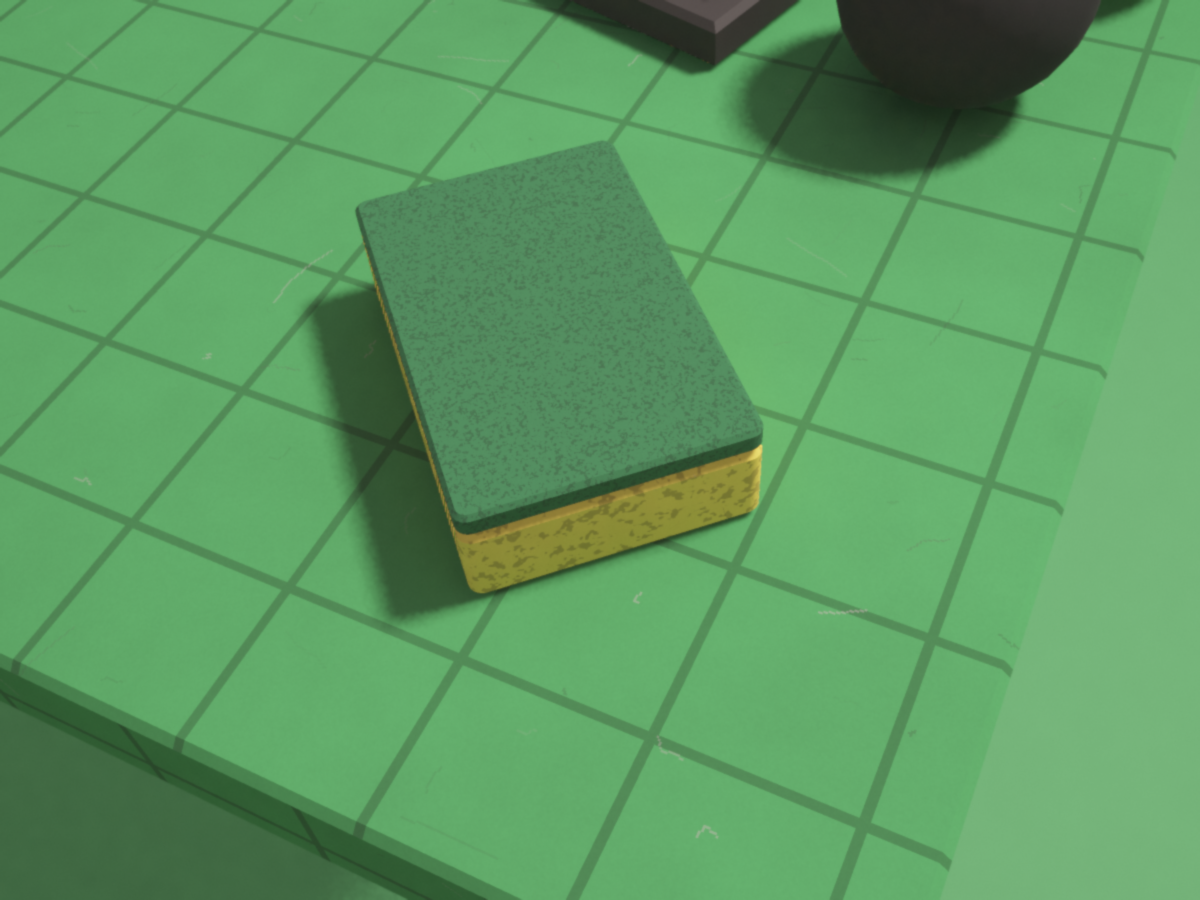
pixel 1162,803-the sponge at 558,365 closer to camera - the sponge at 558,365
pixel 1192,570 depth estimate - 1305 mm
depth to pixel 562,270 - 276 mm
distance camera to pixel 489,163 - 343 mm
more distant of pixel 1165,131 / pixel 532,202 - pixel 1165,131
